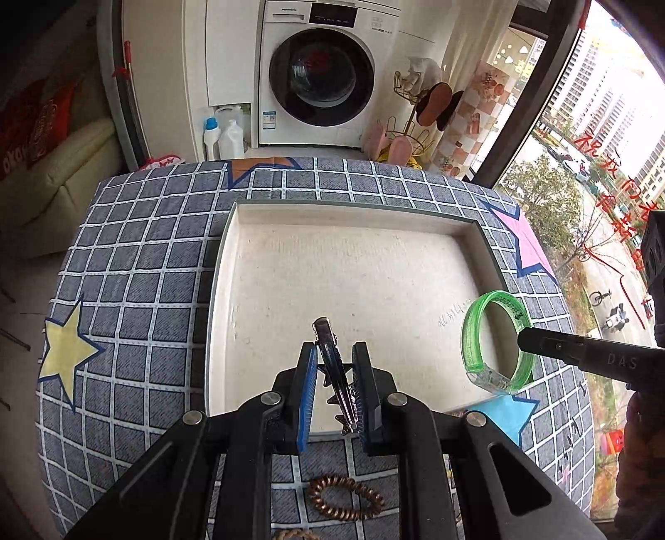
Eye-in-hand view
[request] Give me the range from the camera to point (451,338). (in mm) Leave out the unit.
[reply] 229
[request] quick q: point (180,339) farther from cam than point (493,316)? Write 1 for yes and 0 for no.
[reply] 0
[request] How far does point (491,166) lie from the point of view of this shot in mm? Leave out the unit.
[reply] 948
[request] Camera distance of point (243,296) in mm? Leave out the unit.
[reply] 220
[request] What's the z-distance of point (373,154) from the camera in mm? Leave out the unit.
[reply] 1221
